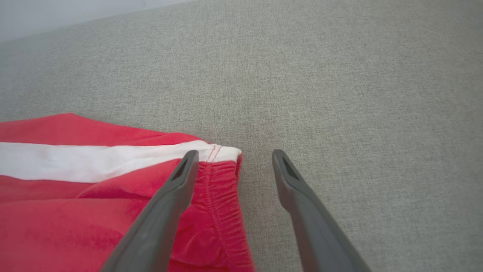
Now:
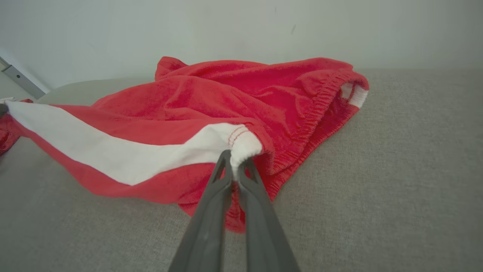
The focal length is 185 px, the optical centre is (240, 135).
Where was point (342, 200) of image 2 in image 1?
[215, 99]
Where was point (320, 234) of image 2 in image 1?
[198, 126]
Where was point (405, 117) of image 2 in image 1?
[270, 28]
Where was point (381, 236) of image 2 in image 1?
[241, 116]
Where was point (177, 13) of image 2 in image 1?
out of view
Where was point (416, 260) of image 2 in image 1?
[263, 125]
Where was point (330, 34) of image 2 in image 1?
out of view
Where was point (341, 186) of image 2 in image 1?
[215, 90]
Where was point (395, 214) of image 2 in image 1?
[252, 99]
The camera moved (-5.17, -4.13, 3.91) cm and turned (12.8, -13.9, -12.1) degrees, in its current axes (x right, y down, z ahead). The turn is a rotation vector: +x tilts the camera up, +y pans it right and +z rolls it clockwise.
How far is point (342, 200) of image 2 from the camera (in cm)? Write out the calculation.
Same point in image 1: (215, 99)
Lens distortion: small
Without the rotation = (215, 99) rotated by (-12.8, 13.9, 12.1) degrees = (264, 141)
Shift in x = 264 - 342 = -78 px
Pixels from centre = 264 - 240 = 24 px
Depth = (focal length * move right - pixels from centre * move ahead) / shift = (185 * (-5.17) - 24 * 3.91) / (-78) = (-956.45 - 93.84) / (-78) = -1050.29 / (-78) = 13.5 cm
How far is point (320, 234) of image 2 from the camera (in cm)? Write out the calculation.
Same point in image 1: (198, 126)
Lens distortion: small
Without the rotation = (198, 126) rotated by (-12.8, 13.9, 12.1) degrees = (242, 163)
Shift in x = 242 - 320 = -78 px
Pixels from centre = 242 - 240 = 2 px
Depth = (focal length * move right - pixels from centre * move ahead) / shift = (185 * (-5.17) - 2 * 3.91) / (-78) = (-956.45 - 7.82) / (-78) = -964.27 / (-78) = 12.4 cm
